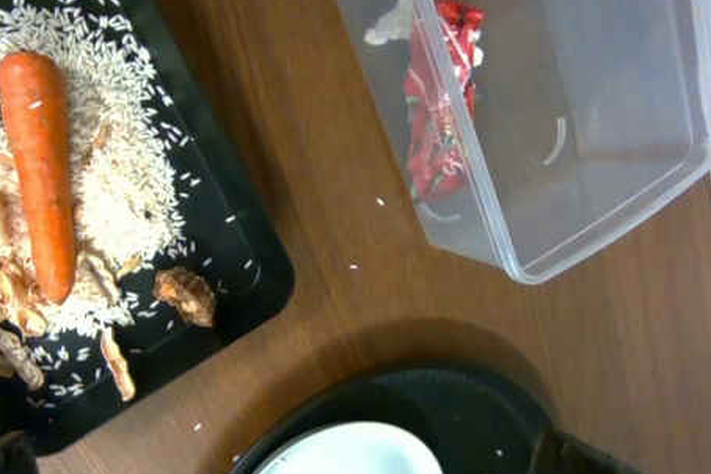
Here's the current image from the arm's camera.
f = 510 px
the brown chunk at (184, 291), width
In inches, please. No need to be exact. Somewhere near 1 inch.
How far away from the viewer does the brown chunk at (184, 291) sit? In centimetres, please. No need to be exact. Close to 31 centimetres.
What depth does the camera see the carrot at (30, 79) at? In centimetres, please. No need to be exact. That's 25 centimetres.
